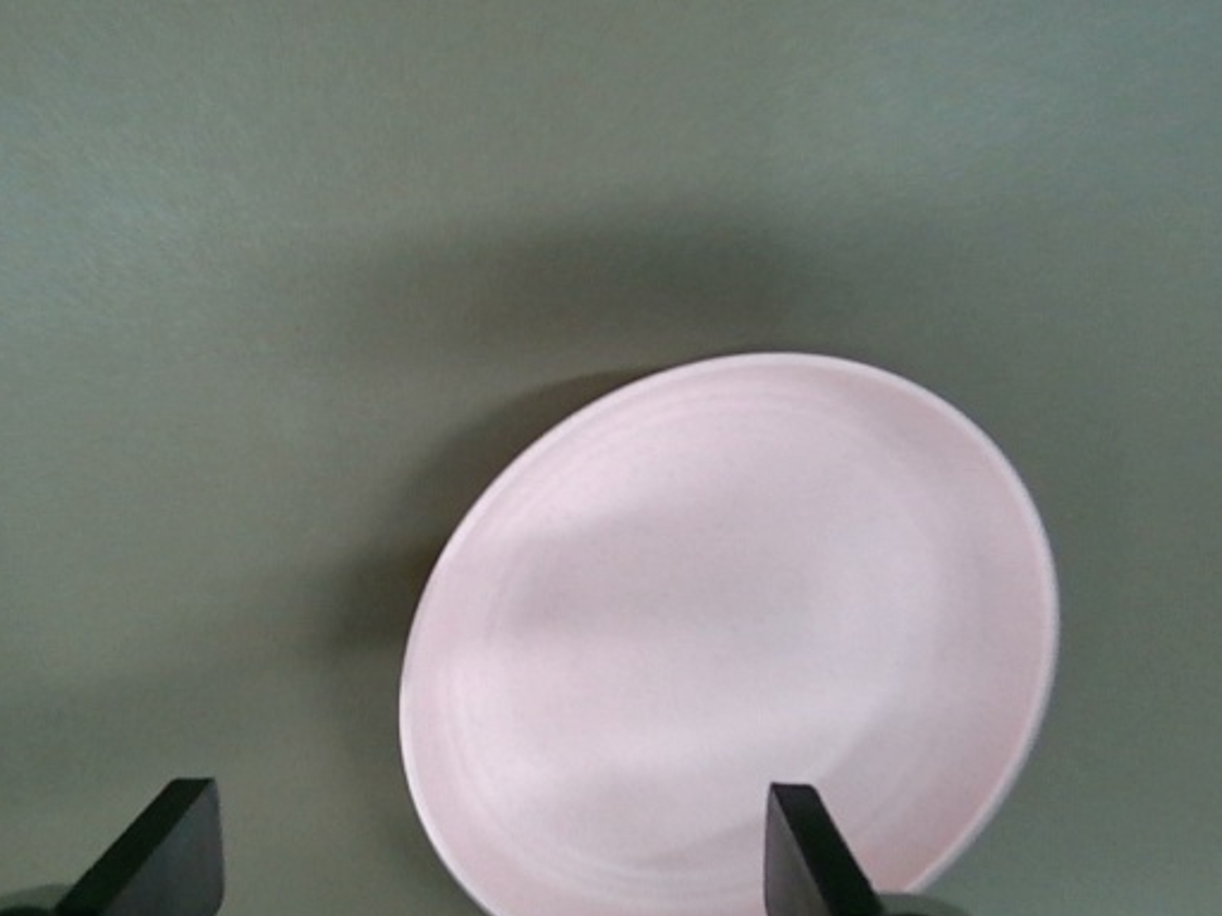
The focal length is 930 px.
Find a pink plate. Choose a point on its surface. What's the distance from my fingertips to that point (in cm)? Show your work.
Where the fingertips would meet: pixel (492, 839), depth: about 16.4 cm
Pink plate: pixel (730, 661), depth: about 30.1 cm
Ahead = object depth - fingertip depth = 30.1 - 16.4 = 13.7 cm
Right of the fingertips: about 6.9 cm
Down from the fingertips: about -0.6 cm
Total distance = sqrt(ahead^2 + right^2 + down^2) = sqrt(13.7^2 + 6.9^2 + (-0.6)^2) = 15.4 cm
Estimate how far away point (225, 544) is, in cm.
26.6
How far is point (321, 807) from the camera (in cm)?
29.1
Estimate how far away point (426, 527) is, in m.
0.276
